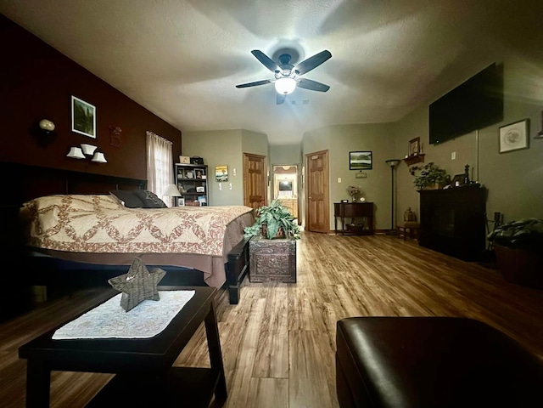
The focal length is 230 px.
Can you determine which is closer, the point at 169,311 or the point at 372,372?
the point at 372,372

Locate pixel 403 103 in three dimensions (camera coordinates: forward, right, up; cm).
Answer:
(418, 245, 187)

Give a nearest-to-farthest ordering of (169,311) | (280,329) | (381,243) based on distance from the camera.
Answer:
(169,311), (280,329), (381,243)

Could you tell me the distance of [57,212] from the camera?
198cm

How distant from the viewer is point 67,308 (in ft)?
6.17

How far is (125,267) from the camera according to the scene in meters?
2.06

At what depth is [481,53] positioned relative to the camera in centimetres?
267

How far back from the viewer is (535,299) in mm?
1928

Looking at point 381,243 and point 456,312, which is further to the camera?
point 381,243

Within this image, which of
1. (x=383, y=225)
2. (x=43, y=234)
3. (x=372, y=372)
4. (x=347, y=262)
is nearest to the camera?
(x=372, y=372)

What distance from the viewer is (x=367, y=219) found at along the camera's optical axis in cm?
535

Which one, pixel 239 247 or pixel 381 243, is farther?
pixel 381 243

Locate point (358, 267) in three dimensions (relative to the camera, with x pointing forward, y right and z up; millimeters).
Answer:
(2859, 1105, -803)

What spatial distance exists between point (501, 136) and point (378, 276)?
2379 millimetres

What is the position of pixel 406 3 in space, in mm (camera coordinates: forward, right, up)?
(1975, 1187, 1753)

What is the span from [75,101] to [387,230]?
6119 mm

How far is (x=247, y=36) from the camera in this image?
2.37m

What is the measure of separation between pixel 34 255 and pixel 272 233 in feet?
7.17

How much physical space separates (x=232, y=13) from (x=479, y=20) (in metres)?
2.36

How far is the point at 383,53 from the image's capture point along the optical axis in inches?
104

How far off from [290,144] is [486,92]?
204 inches

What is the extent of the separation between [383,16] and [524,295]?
112 inches

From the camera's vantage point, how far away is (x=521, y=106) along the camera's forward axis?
8.48ft
